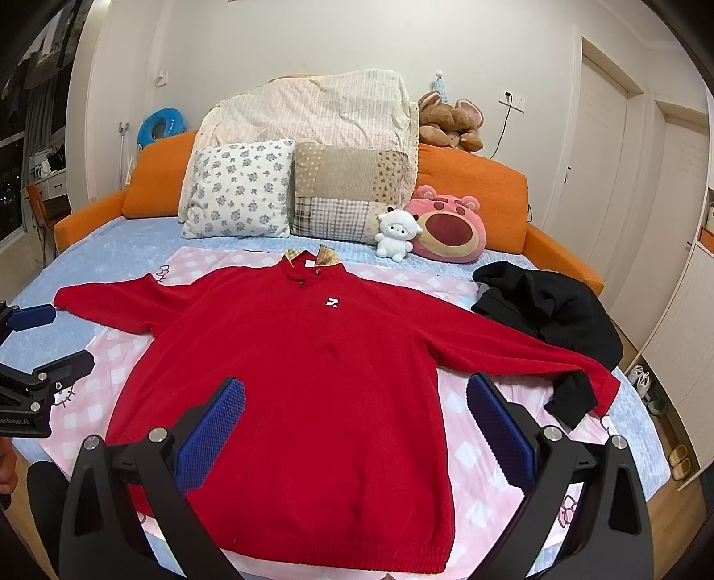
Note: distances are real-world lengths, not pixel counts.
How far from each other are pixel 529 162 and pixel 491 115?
0.36 meters

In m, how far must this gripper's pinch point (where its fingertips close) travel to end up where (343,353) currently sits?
0.34

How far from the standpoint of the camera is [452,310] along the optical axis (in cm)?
60.1

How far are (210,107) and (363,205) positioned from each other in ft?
3.66

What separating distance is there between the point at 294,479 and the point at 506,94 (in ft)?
5.60

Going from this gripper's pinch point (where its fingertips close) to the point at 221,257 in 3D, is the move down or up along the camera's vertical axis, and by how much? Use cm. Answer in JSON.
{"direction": "up", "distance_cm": 15.5}

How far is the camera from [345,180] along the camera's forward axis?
2.770ft

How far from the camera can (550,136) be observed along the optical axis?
1.11 m

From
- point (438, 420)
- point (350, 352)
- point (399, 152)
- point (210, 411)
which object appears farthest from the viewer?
point (399, 152)

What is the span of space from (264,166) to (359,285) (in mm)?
564

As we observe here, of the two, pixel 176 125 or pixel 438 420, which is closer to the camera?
pixel 438 420

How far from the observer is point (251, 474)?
10.75 inches

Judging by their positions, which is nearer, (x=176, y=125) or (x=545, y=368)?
(x=545, y=368)

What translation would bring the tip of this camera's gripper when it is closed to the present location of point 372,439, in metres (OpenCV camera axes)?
(0.019, 0.154, 0.210)

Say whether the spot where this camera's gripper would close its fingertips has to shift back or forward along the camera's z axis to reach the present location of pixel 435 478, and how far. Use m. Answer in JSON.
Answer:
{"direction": "forward", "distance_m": 0.161}

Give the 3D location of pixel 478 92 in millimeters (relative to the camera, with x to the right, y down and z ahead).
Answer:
(605, -1039, 1001)

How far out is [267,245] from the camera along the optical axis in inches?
32.84

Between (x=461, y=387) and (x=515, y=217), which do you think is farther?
(x=515, y=217)

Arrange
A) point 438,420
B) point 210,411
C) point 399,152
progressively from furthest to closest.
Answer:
point 399,152 > point 438,420 > point 210,411

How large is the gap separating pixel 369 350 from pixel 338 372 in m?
0.08

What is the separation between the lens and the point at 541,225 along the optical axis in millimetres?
1420

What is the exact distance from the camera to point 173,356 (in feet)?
1.31

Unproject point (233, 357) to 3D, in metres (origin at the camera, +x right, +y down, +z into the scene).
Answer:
(-0.212, 0.100, 0.428)

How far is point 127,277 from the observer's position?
0.57 m

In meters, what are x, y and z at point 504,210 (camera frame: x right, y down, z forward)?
(0.635, -0.381, 1.032)

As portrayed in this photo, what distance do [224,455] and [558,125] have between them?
2001 mm

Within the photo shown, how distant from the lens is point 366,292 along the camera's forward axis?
2.069 ft
